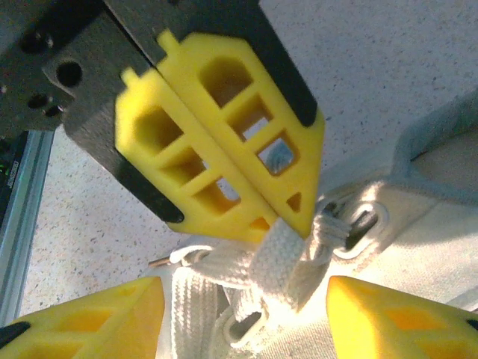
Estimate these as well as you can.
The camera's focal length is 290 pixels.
For the fingers to line up with the sneaker, the hand should shift 5.2 cm right.
In the camera picture, the jaws need to travel toward the sneaker by going up.
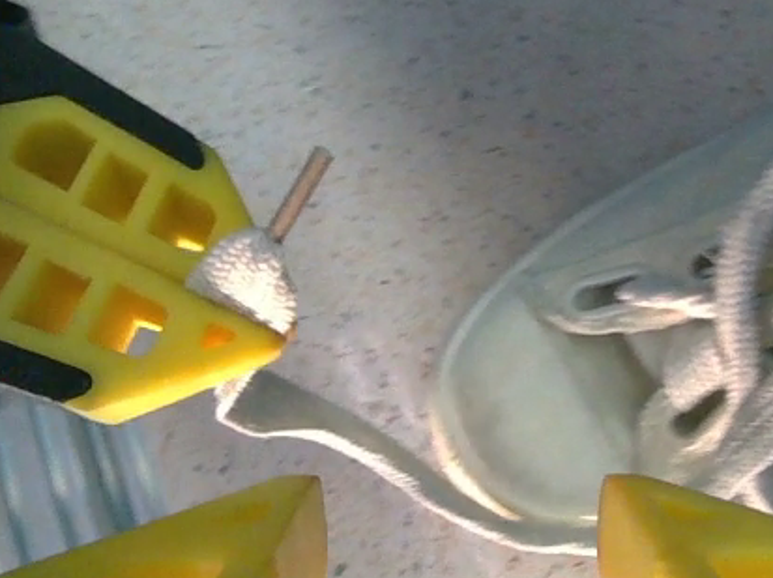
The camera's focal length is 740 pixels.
For the fingers to line up with the white sneaker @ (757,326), the hand should shift 6.1 cm right.
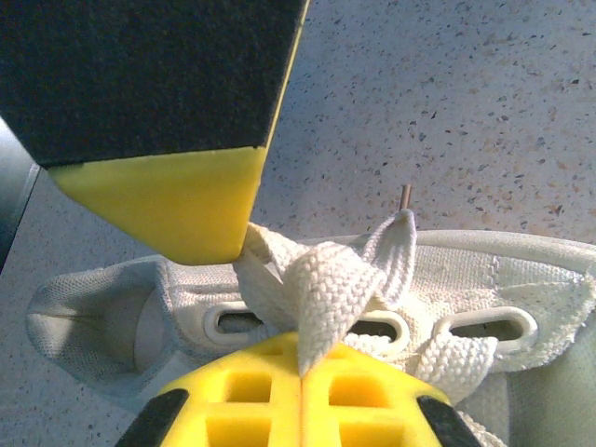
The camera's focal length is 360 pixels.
For the fingers to line up with the sneaker, the hand should shift 4.5 cm right.
